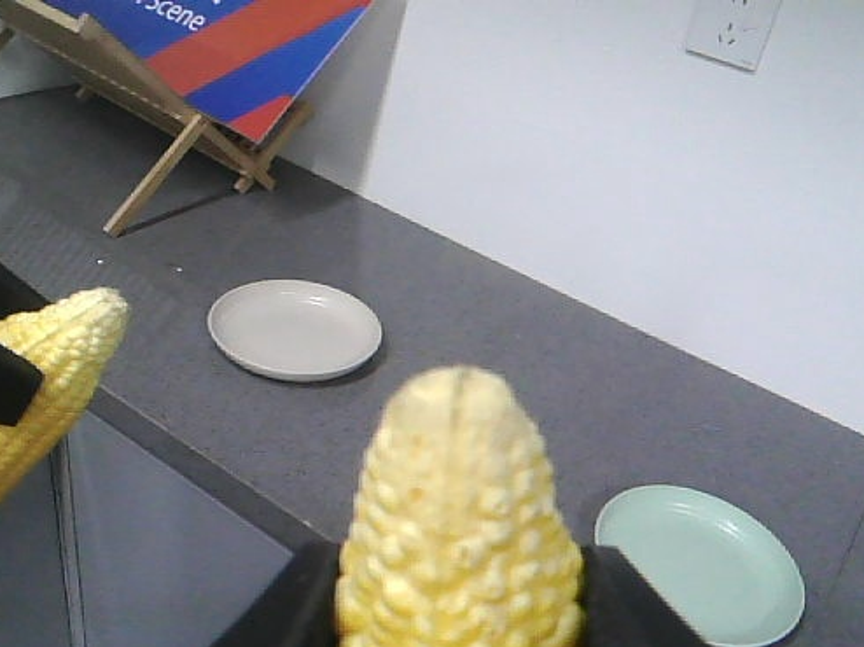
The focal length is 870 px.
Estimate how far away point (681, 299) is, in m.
1.139
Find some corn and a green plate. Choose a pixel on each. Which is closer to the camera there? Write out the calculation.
Corn: at (457, 590), depth ≈ 10.3 cm
Green plate: at (714, 563), depth ≈ 83.9 cm
Comparison: 10.3 < 83.9
Closer: corn
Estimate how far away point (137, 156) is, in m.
1.342
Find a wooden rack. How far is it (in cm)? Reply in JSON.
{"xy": [104, 65], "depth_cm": 109.5}
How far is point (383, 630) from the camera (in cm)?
10.3
